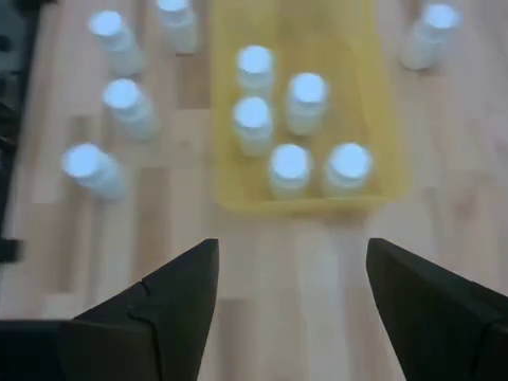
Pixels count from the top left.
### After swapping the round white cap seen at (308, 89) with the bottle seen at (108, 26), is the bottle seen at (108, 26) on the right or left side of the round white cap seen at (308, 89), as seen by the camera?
right

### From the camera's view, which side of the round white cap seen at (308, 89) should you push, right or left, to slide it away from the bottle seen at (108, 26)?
left

